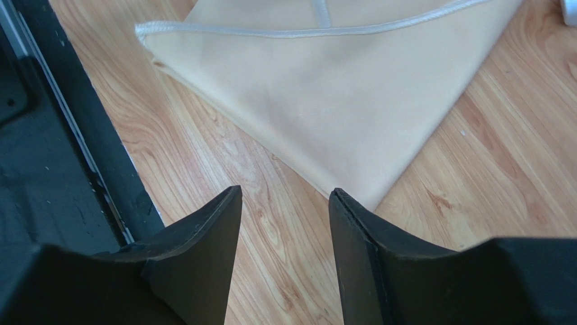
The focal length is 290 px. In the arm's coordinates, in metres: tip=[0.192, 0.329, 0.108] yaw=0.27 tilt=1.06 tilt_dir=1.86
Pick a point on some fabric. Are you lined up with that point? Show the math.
Fabric: pixel (337, 76)
Going straight down, the gripper lands at: (289, 202)
Offset right in the picture ~ 0.043 m
Offset up in the picture ~ 0.105 m
Picture right, in the arm's axes = (cos(yaw), sin(yaw)) = (cos(0.27), sin(0.27)) = (0.964, 0.267)
Picture up, in the arm's axes = (-sin(yaw), cos(yaw)) = (-0.267, 0.964)
Move = offset right * picture right + offset up * picture up = 0.043 * (0.964, 0.267) + 0.105 * (-0.267, 0.964) = (0.013, 0.113) m
Goal = tip + move = (0.192, 0.329) + (0.013, 0.113) = (0.205, 0.442) m
Distance to move = sqrt(0.013**2 + 0.113**2) = 0.114 m
Lined up (within 0.02 m)? 0.114 >= 0.02, so no
